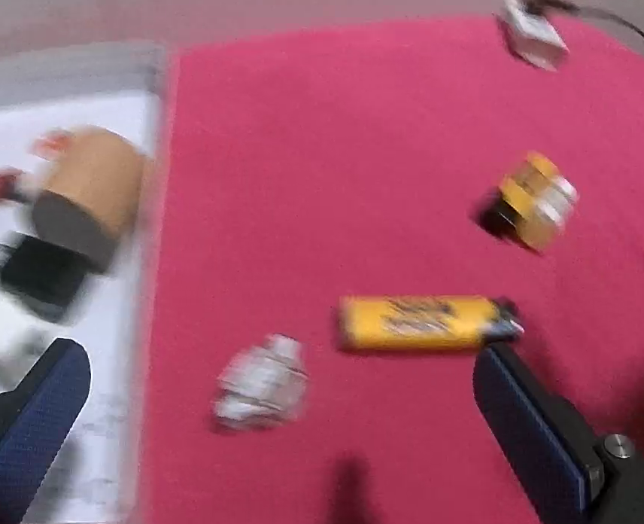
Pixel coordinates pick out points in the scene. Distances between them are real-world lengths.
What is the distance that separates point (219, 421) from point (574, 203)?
0.248m

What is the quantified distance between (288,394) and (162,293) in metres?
0.079

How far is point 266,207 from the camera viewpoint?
0.245 metres

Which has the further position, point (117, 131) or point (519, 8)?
point (519, 8)

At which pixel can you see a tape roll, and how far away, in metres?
[91,198], 0.177 metres

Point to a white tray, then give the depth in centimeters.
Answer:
[129, 270], 20.7 centimeters

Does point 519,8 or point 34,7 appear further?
point 519,8

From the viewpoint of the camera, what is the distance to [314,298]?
0.211 meters

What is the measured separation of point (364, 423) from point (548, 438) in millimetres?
106

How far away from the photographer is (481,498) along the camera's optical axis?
157mm

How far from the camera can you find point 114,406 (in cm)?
16.5

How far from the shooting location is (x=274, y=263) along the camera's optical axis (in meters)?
0.222

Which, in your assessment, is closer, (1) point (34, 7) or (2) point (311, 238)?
(2) point (311, 238)

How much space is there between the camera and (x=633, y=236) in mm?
256

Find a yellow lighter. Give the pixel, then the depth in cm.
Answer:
(426, 324), 19.2 cm

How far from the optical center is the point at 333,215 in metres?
0.245

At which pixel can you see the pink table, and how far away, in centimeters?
(363, 149), 28.4 centimeters

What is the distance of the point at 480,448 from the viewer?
0.171 meters

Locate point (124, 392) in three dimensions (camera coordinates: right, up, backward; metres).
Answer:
(-0.078, -0.054, -0.169)

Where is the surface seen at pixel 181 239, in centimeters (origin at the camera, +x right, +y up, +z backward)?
(-7.0, 1.1, -22.6)

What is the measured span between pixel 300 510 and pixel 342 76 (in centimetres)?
30.5
